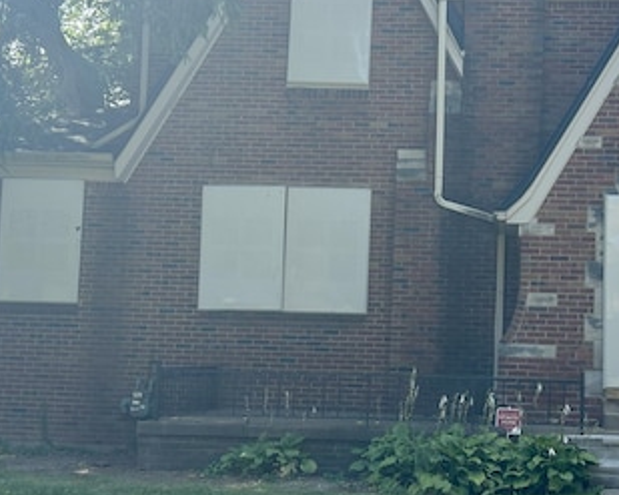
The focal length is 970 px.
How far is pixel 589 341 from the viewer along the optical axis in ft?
33.4

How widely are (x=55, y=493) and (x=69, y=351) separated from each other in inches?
171

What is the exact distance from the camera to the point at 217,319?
12332 mm

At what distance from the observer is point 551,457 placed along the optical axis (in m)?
8.61

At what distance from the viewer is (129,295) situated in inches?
493

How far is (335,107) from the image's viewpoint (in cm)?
1243

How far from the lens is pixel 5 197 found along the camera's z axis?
12873 mm

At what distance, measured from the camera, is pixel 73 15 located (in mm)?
20441

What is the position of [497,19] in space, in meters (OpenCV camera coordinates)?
(2.44, -2.95, 12.37)

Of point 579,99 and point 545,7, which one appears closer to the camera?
point 579,99

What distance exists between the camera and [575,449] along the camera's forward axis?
8.73 m

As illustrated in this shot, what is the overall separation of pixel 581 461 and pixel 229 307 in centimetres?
519

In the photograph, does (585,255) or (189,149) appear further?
(189,149)

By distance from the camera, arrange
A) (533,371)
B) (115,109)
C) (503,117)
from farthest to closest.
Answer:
(115,109), (503,117), (533,371)

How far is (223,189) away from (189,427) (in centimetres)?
340

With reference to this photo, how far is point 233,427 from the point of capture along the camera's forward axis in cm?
1032

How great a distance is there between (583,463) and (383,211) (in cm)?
457

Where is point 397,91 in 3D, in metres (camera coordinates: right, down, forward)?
(1.14, -2.00, 12.37)

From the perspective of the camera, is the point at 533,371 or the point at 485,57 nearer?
the point at 533,371

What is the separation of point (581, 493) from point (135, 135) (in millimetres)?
7120

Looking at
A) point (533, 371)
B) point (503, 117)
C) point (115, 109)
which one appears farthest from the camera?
point (115, 109)

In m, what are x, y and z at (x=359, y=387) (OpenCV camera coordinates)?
(0.63, 1.74, 11.94)

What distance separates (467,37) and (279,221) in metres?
3.42
